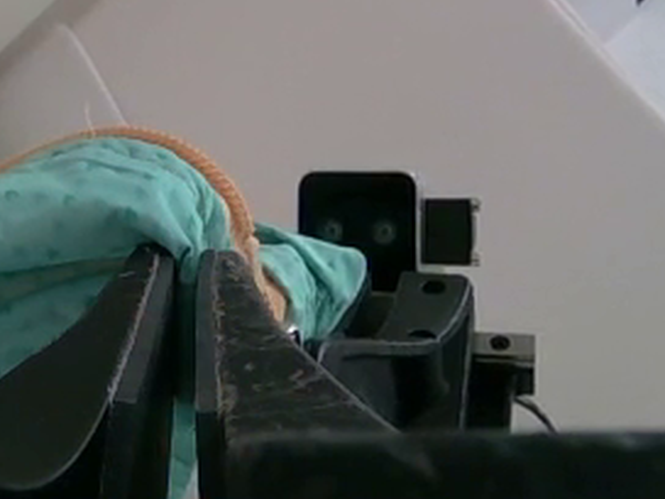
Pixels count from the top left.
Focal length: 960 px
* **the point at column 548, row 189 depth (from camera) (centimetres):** 78.4
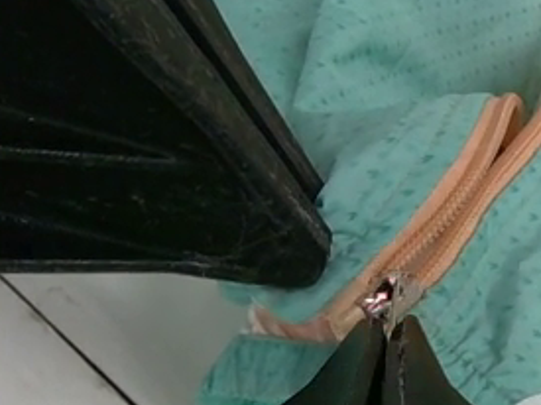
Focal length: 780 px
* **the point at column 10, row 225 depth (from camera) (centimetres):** 14.2
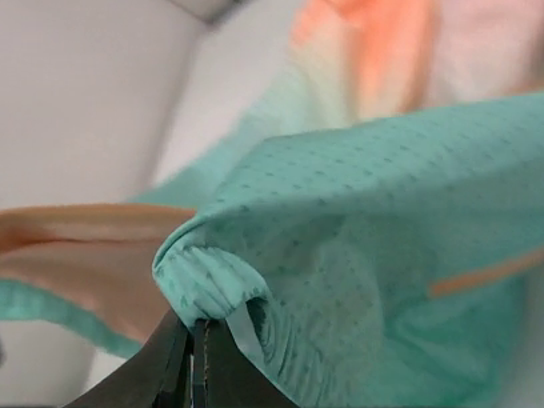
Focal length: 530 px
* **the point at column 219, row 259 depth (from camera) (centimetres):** 13.0
